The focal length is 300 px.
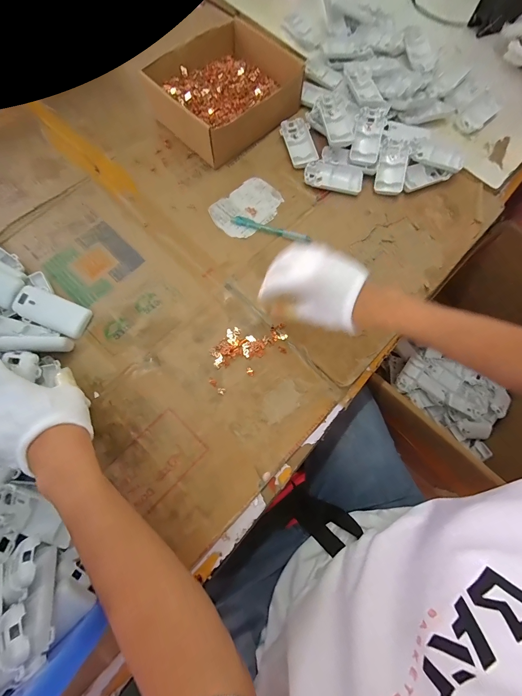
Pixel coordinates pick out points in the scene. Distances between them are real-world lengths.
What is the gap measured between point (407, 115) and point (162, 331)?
55.9 centimetres

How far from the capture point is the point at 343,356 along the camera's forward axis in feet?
1.405

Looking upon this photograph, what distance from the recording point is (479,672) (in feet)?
0.560

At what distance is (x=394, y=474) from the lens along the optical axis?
49.5 cm

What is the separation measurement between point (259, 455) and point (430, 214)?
0.484 meters

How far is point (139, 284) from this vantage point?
1.436ft

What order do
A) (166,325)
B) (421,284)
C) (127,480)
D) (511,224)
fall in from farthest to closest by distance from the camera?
1. (511,224)
2. (421,284)
3. (166,325)
4. (127,480)

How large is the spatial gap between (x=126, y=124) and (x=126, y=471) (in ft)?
1.876

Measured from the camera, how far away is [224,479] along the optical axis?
38.0 cm

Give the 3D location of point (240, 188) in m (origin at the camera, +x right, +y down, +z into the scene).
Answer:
(-0.035, -0.264, 0.497)

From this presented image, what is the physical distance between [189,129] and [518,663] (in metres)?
0.651

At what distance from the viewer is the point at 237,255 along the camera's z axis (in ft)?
1.513

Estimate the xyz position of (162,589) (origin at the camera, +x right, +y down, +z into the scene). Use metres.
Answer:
(-0.088, 0.216, 0.268)

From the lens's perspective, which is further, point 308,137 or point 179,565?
point 308,137

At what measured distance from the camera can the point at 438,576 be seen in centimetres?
24.0

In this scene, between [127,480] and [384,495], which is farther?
[384,495]

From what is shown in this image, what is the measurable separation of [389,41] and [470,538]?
81.2 centimetres

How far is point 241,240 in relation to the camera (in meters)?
0.470

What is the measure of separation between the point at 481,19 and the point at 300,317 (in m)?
0.772

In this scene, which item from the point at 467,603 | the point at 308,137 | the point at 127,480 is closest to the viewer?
the point at 467,603

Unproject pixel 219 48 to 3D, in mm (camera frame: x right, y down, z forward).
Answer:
(-74, -528, 529)

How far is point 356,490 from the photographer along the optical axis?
51.3 cm

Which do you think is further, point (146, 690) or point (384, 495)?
point (384, 495)
